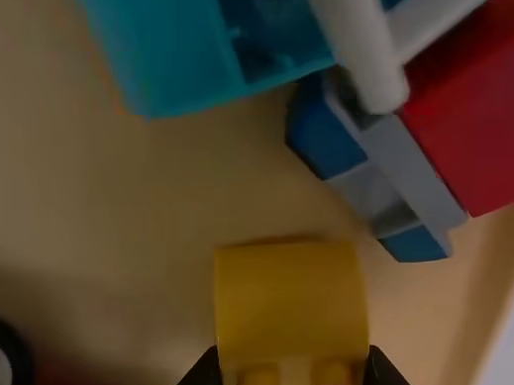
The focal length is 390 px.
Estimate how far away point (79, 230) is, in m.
0.080
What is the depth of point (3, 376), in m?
0.084
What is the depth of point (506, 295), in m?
0.124
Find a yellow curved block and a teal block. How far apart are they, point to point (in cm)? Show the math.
Yellow curved block: pixel (293, 299), depth ≈ 8.3 cm
Teal block: pixel (173, 48), depth ≈ 5.0 cm
Offset in the image plane ≈ 4.2 cm
Depth offset = 8.3 - 5.0 = 3.3 cm
Straight-line distance = √(offset in the image plane² + depth offset²) = √(4.2² + 3.3²) = 5.3 cm
